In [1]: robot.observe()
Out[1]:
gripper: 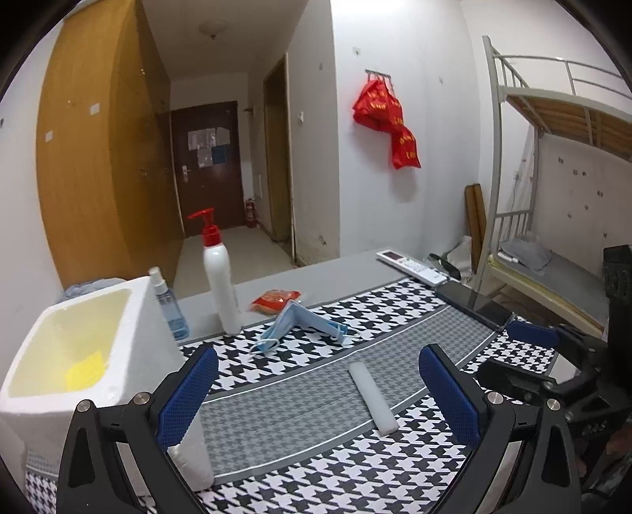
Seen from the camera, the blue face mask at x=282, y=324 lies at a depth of 36 centimetres.
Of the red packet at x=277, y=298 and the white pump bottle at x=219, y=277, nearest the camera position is the white pump bottle.
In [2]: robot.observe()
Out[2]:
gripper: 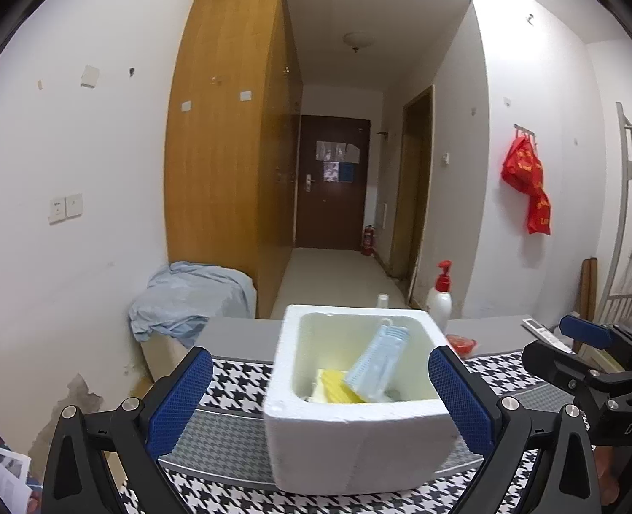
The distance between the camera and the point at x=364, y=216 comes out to 393 centimetres.
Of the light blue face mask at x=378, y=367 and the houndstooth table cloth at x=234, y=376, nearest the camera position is the light blue face mask.
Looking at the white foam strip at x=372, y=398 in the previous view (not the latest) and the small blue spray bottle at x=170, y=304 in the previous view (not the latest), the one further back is the small blue spray bottle.
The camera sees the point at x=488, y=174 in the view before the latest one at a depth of 178 centimetres.
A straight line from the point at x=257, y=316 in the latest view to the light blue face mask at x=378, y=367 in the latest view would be 138 centimetres long.
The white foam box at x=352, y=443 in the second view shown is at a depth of 16 centimetres.
